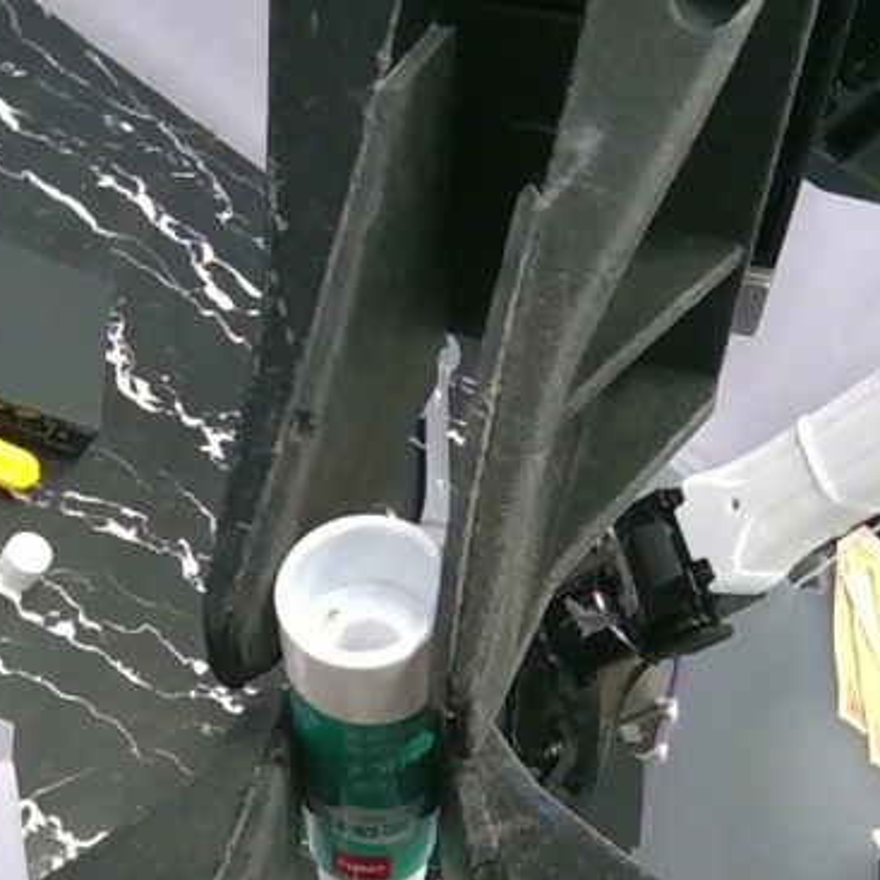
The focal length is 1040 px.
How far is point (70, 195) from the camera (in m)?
0.604
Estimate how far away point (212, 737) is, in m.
0.503
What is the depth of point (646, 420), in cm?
15.1
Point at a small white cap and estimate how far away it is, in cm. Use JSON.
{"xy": [27, 552], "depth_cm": 46.2}
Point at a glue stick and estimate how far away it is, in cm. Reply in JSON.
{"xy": [358, 576], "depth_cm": 11.0}
